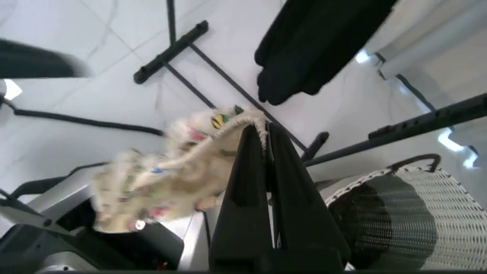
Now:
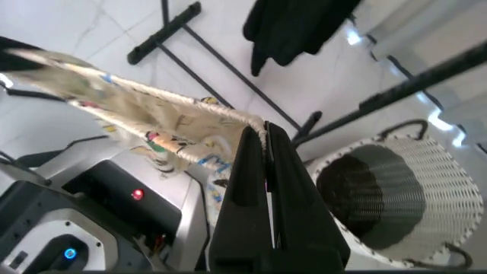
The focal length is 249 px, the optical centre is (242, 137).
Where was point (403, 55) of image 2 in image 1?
[413, 75]
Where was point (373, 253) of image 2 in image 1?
out of view
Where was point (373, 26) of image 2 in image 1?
[383, 45]
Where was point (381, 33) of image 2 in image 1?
[390, 53]
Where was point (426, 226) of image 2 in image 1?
[438, 259]
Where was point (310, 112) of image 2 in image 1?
[316, 133]
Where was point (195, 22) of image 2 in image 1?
[202, 41]
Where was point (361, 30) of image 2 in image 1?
[371, 49]
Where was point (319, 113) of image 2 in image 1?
[326, 134]
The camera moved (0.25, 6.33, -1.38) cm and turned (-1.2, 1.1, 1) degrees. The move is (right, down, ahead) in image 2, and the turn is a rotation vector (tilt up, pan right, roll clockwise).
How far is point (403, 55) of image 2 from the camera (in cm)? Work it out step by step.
Match in image 1: (413, 75)
Lens distortion: small
Without the rotation = (413, 75) rotated by (1.2, -1.1, -1) degrees = (406, 67)
Parallax in y = 67 - 55 = 12 px
Pixels from centre = 67 - 137 = -70 px
Depth = (focal length × move down - pixels from centre × move ahead) / parallax = (249 × 6.33 - (-70) × (-1.38)) / 12 = (1576.17 - 96.6) / 12 = 1479.57 / 12 = 123.3 cm
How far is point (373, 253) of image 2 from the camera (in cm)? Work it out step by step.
Match in image 1: out of view, so can't triangulate
Depth by eye ≈ 55.9 cm
